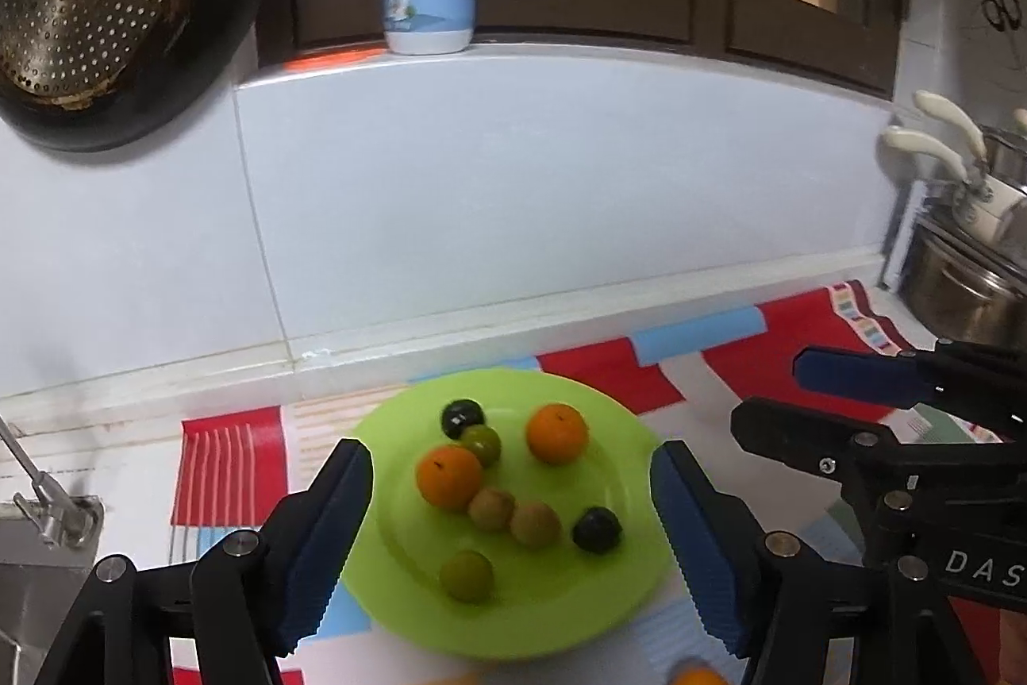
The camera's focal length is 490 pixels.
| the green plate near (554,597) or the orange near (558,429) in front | the green plate |
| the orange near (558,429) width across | 4.0 centimetres |
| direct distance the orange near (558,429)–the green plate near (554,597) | 10.7 centimetres |
